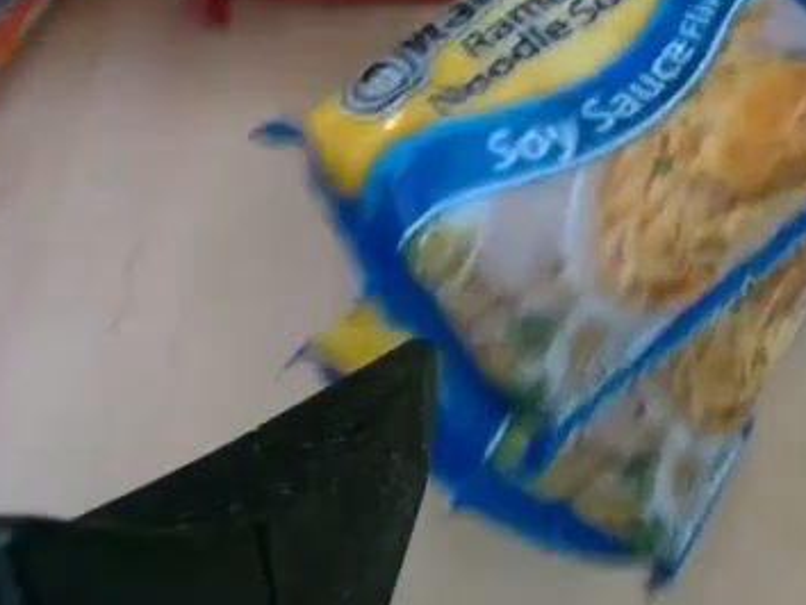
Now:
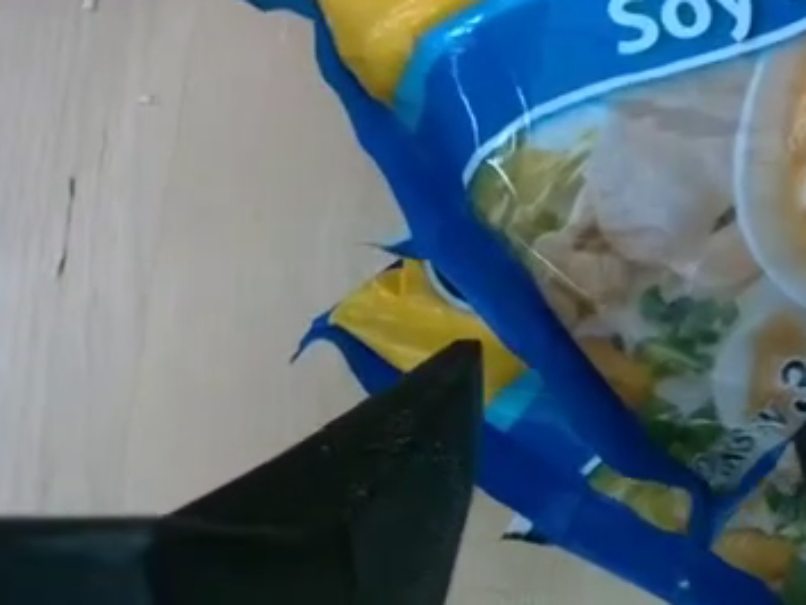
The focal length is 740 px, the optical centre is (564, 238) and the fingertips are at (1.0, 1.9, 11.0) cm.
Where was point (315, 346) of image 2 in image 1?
[296, 367]
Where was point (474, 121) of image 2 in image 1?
[404, 212]
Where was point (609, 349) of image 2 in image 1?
[482, 351]
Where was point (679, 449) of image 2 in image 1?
[520, 412]
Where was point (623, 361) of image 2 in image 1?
[490, 359]
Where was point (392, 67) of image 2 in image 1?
[355, 179]
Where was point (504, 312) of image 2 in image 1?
[422, 329]
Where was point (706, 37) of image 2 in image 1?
[546, 159]
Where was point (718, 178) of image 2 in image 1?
[554, 243]
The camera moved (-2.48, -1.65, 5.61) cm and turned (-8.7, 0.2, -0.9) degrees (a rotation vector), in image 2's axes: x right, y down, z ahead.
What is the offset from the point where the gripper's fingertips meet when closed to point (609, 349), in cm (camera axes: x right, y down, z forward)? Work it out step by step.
Same point in image 1: (482, 351)
Lens distortion: small
With the camera's turn undone = (482, 351) rotated by (8.7, -0.2, 0.9) degrees = (479, 236)
Parallax in x = 479 − 609 = -130 px
Pixels from centre = 479 − 564 = -85 px
Depth = (focal length × move right − pixels from centre × move ahead) / parallax = (740 × (-2.48) − (-85) × 5.61) / (-130) = (-1835.2 − (-476.85)) / (-130) = -1358.35 / (-130) = 10.4 cm
Right of the camera = (x − centre x) × depth / focal length = (609 − 564) × 10.4 / 740 = 0.6 cm
Down from the camera = (y − centre y) × depth / focal length = (349 − 238) × 10.4 / 740 = 1.6 cm
Offset = (right, down, depth) − fingertips = (0.6, 1.6, 10.4) − (1.0, 1.9, 11.0) = (-0.4, -0.3, -0.6) cm
Between the fingers? yes
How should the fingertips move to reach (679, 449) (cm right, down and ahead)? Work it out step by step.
Same point in image 1: (520, 412)
Lens distortion: small
With the camera's turn undone = (520, 412) rotated by (8.7, -0.2, 0.9) degrees = (517, 296)
Parallax in x = 517 − 679 = -162 px
Pixels from centre = 517 − 564 = -47 px
Depth = (focal length × move right − pixels from centre × move ahead) / parallax = (740 × (-2.48) − (-47) × 5.61) / (-162) = (-1835.2 − (-263.67)) / (-162) = -1571.53 / (-162) = 9.7 cm
Right of the camera = (x − centre x) × depth / focal length = (679 − 564) × 9.7 / 740 = 1.5 cm
Down from the camera = (y − centre y) × depth / focal length = (449 − 238) × 9.7 / 740 = 2.8 cm
Offset = (right, down, depth) − fingertips = (1.5, 2.8, 9.7) − (1.0, 1.9, 11.0) = (0.5, 0.9, -1.3) cm
Between the fingers? yes
